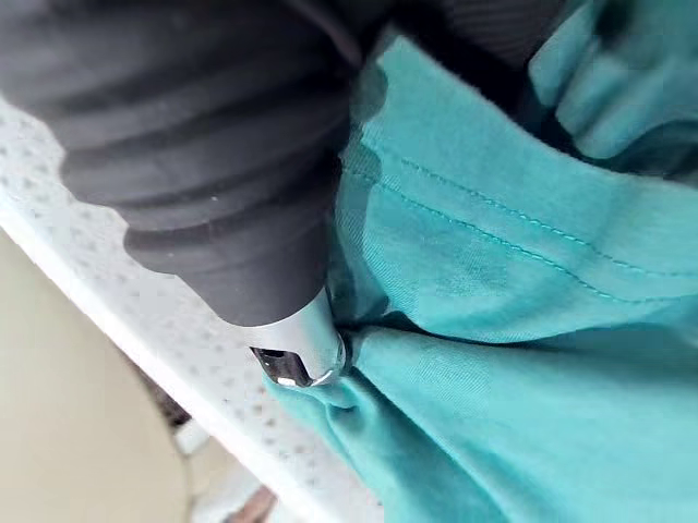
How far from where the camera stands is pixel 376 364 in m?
0.092

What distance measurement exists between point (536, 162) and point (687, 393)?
50 millimetres

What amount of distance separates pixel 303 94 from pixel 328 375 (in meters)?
0.071

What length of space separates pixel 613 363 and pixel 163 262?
96mm

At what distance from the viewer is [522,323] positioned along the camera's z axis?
0.075m

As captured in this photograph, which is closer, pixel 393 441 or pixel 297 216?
pixel 297 216

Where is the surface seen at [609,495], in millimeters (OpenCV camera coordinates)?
(62, 51, 74)

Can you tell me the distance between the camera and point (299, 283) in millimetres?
75

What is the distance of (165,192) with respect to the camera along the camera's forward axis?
0.195ft

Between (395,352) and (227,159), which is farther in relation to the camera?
(395,352)

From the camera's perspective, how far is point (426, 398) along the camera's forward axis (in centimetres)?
8.9

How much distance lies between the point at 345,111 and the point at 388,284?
1.64 inches

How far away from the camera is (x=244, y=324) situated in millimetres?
80

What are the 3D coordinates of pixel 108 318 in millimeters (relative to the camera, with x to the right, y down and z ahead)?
(-87, 17, 125)

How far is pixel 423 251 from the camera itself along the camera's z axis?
0.078m

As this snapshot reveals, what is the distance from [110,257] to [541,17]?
153 millimetres

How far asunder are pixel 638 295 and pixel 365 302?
5.8cm

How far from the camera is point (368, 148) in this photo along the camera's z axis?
0.072 meters

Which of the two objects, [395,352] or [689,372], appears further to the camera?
[395,352]

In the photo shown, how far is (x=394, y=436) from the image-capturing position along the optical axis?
0.343 ft

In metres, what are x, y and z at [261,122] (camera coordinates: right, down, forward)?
(-0.014, -0.026, 0.058)
